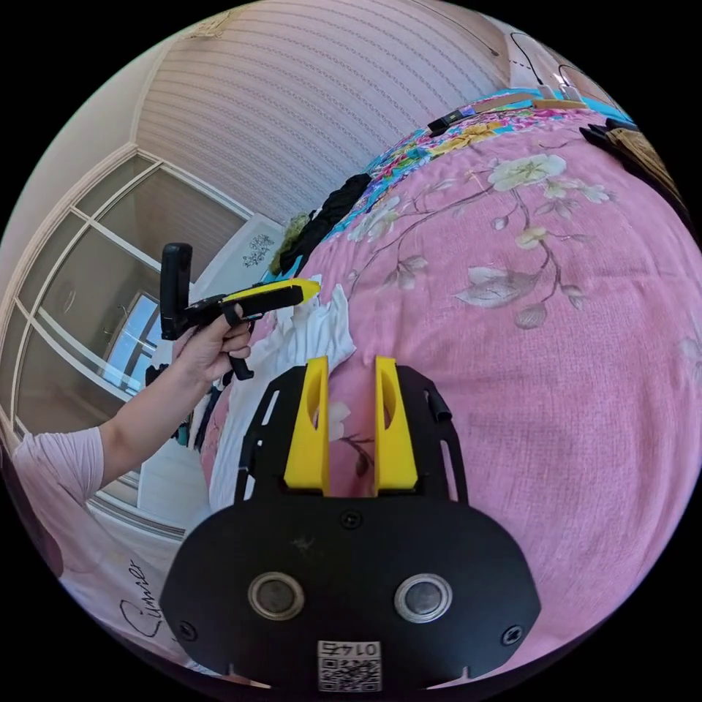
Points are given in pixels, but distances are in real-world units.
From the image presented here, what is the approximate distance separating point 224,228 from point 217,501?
2.014 metres

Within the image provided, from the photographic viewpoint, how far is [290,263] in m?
0.844

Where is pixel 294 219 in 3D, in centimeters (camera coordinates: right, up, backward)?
(-35.0, 82.8, -103.5)

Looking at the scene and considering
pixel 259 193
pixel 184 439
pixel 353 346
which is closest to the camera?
pixel 353 346

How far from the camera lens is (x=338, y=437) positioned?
14.4 centimetres

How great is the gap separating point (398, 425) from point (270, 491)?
0.052m

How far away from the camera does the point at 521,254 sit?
9.7cm

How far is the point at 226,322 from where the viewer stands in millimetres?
200

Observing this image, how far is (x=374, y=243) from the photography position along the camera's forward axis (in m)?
0.259

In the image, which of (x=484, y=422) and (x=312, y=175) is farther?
(x=312, y=175)

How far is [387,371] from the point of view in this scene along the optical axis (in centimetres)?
10.5

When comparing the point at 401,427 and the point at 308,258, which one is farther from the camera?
the point at 308,258

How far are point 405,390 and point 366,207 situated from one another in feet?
1.874

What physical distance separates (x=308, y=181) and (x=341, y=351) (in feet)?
5.596

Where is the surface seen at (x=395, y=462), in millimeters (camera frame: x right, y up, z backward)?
(14, -35, -64)

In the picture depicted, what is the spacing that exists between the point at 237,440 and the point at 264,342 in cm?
24.7

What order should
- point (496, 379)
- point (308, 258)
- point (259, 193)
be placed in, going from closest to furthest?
point (496, 379), point (308, 258), point (259, 193)

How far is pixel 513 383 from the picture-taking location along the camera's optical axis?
7.8 cm

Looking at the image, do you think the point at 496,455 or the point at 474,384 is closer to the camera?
the point at 496,455

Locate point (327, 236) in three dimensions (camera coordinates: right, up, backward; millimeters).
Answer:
(-74, 362, -546)

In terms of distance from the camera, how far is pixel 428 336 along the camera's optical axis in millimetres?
133

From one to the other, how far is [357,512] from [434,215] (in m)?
0.255

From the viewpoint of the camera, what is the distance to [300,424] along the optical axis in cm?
7.7
